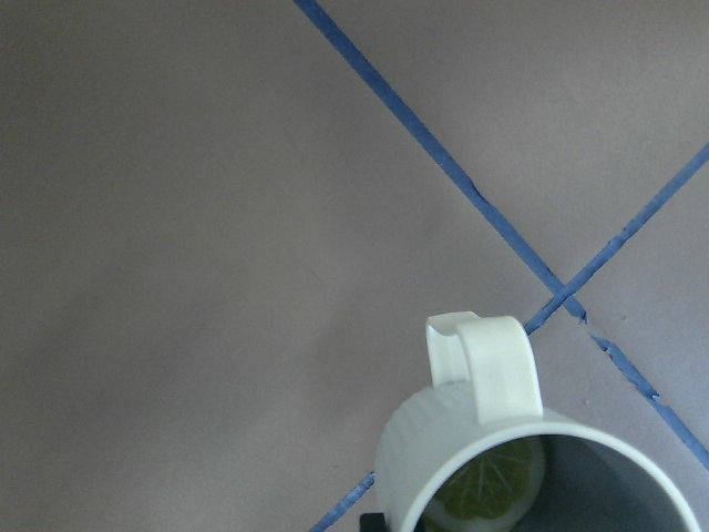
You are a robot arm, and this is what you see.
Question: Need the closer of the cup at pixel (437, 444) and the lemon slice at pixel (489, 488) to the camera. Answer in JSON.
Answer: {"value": "cup"}

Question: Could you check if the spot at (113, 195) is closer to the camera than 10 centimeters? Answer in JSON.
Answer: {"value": false}

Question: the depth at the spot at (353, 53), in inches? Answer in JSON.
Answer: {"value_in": 12.5}

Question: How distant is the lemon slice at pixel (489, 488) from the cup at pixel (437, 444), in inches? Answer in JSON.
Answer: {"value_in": 2.3}

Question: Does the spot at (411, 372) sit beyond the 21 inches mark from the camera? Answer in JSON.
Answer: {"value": false}

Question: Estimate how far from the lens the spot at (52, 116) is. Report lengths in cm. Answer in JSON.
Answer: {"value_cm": 29.9}

